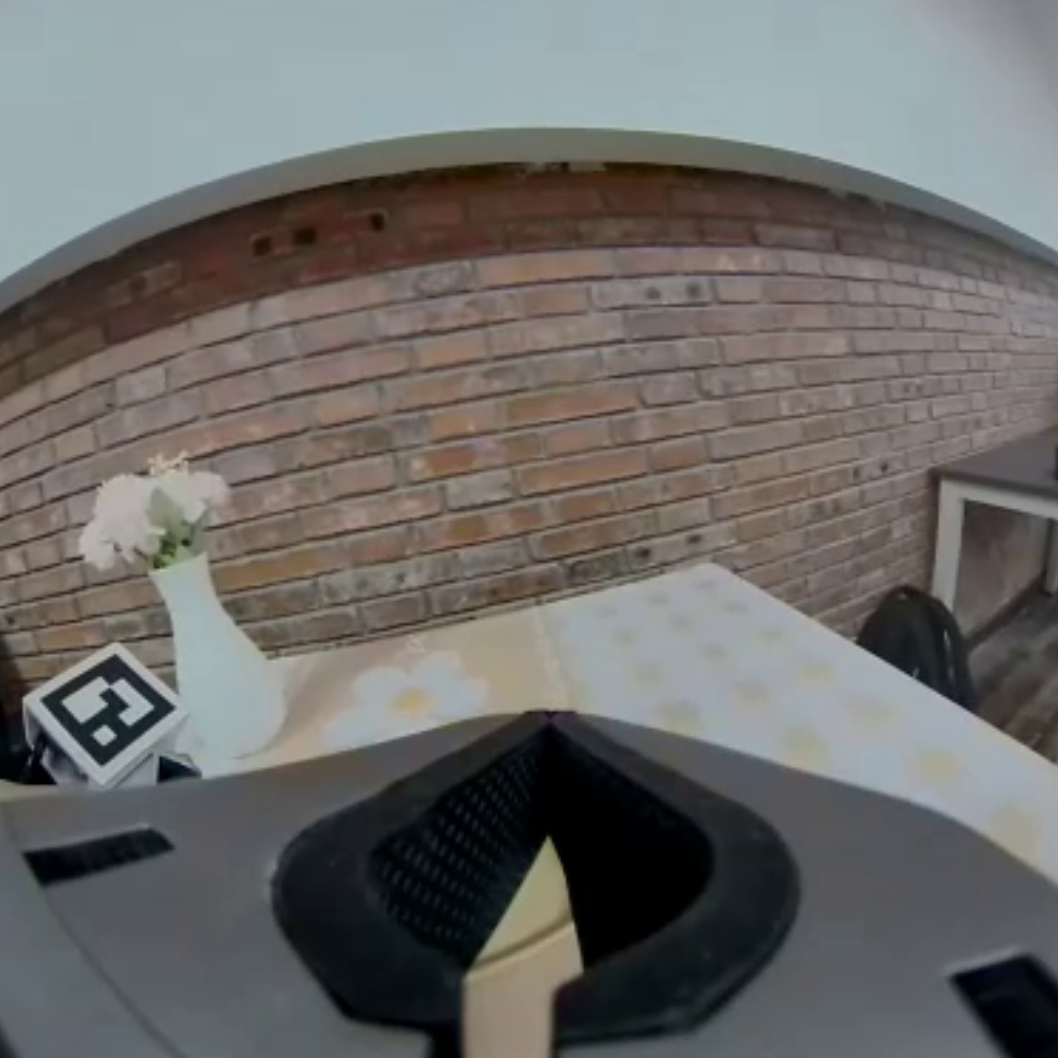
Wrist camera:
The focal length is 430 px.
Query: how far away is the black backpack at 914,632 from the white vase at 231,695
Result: About 1.276 m
